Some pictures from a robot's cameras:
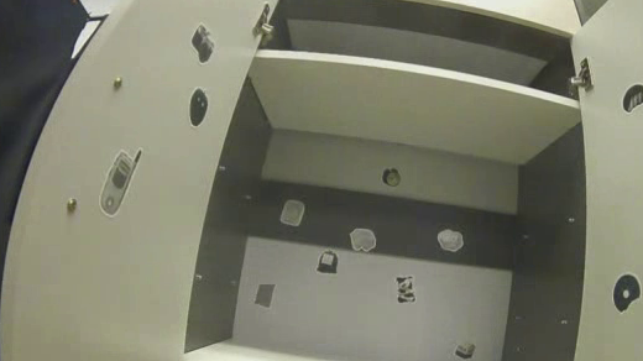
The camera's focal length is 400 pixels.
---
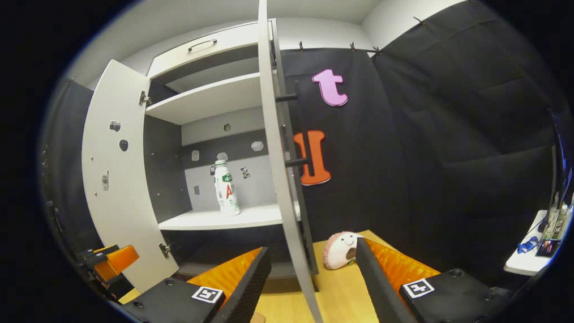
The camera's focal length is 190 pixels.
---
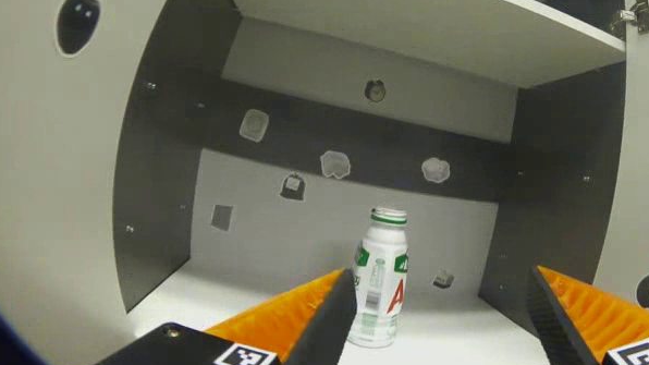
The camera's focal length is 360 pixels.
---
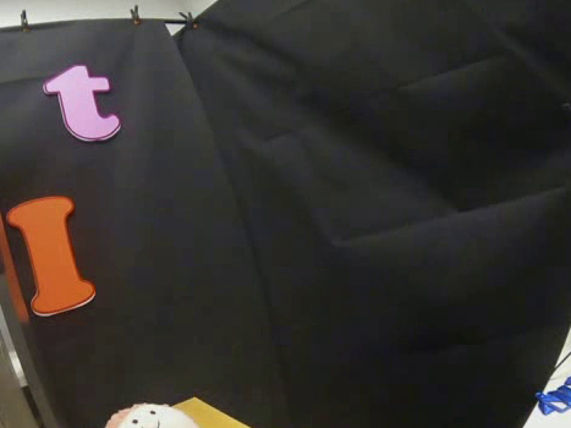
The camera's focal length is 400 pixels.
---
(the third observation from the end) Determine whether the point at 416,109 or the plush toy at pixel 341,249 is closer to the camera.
the plush toy at pixel 341,249
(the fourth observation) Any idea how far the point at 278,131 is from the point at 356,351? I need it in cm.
about 69.1 cm
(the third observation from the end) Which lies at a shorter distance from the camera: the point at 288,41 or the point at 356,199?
the point at 356,199
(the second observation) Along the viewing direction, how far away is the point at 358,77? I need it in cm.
about 101.6 cm
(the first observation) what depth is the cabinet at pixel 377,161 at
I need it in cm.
about 69.8 cm
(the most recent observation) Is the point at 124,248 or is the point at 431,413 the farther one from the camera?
the point at 124,248
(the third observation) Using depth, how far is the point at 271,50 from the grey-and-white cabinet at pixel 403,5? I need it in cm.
about 23.1 cm
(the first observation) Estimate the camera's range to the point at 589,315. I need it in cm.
about 34.3 cm
